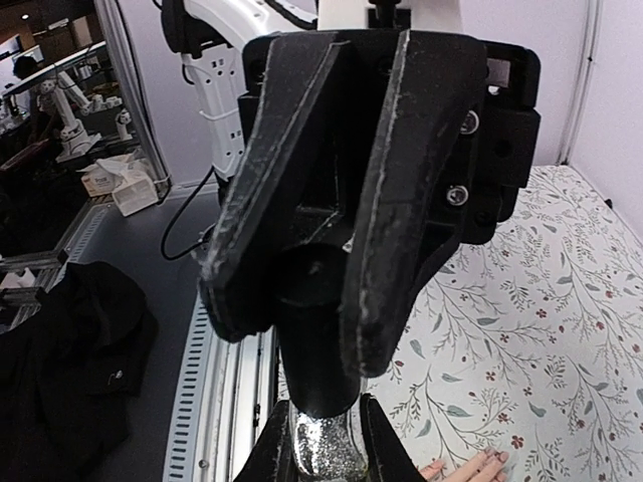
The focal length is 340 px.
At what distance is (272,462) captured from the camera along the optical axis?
0.060 m

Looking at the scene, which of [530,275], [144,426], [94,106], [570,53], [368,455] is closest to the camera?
[368,455]

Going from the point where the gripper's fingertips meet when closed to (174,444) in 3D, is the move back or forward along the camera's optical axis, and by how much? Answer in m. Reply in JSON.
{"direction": "forward", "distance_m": 0.245}

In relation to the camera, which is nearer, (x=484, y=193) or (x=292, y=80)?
(x=292, y=80)

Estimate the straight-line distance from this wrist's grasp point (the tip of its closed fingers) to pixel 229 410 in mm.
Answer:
342

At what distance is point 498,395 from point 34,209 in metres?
3.768

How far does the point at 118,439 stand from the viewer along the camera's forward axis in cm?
32.7

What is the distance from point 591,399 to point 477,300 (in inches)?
8.71

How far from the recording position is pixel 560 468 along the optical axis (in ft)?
0.859

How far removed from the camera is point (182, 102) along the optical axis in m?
0.648

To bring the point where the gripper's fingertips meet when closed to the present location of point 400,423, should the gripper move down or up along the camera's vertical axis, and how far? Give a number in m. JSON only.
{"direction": "down", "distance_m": 0.158}

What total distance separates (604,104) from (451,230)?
81.6cm

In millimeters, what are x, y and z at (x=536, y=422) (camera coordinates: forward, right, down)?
(311, 253, 217)

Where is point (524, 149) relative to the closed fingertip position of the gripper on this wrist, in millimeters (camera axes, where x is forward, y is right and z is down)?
(2, 64, -82)

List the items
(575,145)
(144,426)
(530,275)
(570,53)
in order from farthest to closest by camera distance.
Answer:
(575,145), (570,53), (530,275), (144,426)

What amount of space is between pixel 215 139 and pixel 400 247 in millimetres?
455

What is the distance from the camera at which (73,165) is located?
1.025m

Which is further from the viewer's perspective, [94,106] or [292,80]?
[94,106]

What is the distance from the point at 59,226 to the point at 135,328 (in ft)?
8.657

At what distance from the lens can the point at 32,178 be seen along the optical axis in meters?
2.640

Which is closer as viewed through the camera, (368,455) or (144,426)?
(368,455)

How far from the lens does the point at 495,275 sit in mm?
485

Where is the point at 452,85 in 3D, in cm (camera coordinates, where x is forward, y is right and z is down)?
(6.0, 2.6, -3.1)

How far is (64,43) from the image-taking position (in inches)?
110.64

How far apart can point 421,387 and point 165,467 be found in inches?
12.84

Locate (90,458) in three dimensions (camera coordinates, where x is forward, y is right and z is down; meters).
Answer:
(0.291, -0.284, 0.269)

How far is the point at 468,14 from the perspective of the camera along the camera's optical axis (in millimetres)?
533
